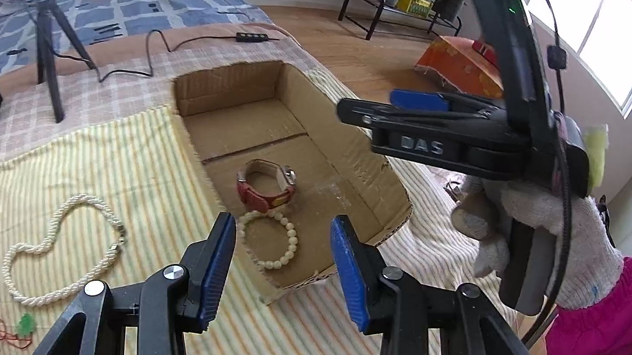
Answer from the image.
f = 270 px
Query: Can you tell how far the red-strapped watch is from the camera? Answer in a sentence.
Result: The red-strapped watch lies at roughly 0.250 m from the camera.
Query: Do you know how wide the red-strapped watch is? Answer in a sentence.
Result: The real width of the red-strapped watch is roughly 0.055 m.
